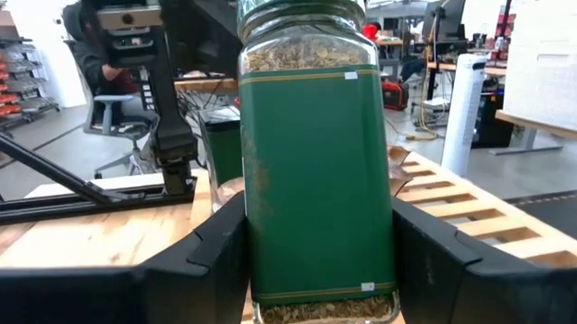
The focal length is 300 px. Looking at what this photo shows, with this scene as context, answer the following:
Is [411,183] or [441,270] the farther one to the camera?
[411,183]

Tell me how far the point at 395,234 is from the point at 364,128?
0.033m

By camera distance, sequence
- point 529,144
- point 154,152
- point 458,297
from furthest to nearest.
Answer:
point 529,144 > point 154,152 > point 458,297

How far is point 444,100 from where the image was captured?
359.1 centimetres

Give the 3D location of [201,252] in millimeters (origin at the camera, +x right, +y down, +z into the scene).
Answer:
(-19, 19, 64)

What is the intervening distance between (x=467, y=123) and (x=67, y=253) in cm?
216.3

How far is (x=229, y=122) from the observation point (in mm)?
201

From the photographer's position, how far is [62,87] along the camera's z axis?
4.693 m

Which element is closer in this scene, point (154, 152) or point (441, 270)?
point (441, 270)

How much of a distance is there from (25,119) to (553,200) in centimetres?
589.1

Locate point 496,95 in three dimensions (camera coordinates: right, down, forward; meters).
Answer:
(1.841, -0.591, 2.661)

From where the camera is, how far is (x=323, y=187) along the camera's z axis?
83mm

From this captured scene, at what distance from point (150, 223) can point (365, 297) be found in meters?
0.553

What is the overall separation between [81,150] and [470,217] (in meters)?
3.595

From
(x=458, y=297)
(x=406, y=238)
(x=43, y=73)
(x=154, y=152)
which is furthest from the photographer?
(x=43, y=73)

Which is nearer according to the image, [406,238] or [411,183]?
[406,238]

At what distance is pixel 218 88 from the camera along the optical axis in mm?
1984

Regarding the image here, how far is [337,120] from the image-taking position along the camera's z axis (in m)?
0.084

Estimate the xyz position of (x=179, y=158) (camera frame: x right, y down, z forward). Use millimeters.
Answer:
(-212, -7, 586)

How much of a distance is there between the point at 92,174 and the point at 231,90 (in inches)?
57.46

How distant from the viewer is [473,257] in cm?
6.3

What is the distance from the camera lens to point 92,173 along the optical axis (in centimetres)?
248.4

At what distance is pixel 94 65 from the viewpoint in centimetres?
208.1
